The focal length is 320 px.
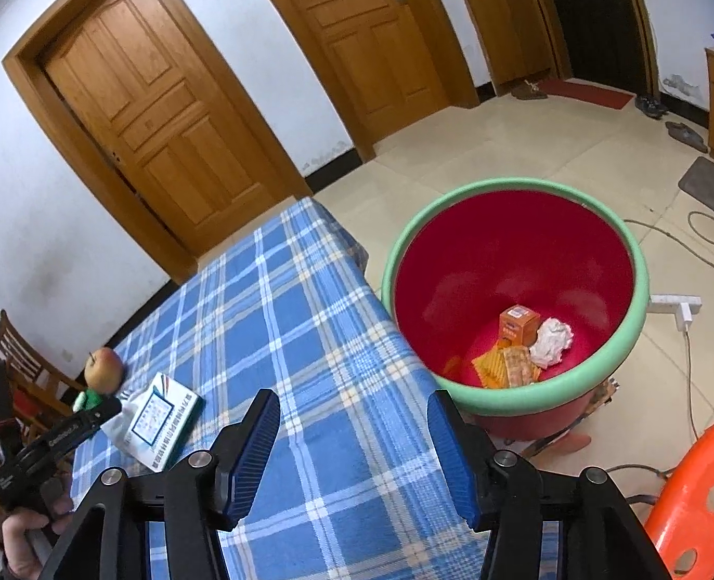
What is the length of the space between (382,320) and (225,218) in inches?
77.00

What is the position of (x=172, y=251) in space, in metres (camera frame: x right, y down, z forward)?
(-1.146, -0.259, 1.768)

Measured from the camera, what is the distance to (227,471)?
0.067m

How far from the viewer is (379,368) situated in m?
0.217

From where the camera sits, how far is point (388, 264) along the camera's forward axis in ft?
1.042

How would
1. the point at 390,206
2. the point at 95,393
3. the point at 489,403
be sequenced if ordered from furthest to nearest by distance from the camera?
the point at 390,206 → the point at 95,393 → the point at 489,403

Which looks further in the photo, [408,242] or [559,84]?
[559,84]

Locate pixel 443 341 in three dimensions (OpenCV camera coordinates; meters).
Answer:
(0.116, 0.068, 0.417)

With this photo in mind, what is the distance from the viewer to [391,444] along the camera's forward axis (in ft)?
0.578

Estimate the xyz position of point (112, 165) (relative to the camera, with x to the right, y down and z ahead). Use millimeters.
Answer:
(-1486, -797, 1439)

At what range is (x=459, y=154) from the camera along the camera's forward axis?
1.492 metres

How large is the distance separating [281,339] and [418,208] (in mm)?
1149

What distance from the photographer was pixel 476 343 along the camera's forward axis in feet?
1.494

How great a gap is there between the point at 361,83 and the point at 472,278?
73.55 inches

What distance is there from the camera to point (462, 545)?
11.9 centimetres

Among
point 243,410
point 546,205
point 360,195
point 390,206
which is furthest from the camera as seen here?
point 360,195

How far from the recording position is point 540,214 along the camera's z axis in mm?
305

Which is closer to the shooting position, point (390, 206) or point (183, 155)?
point (390, 206)

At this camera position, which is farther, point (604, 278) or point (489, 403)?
point (604, 278)

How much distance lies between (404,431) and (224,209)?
2.020 meters

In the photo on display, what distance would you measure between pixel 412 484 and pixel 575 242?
292 millimetres

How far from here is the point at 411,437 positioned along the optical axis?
0.174 meters

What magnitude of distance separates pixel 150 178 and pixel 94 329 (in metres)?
1.075
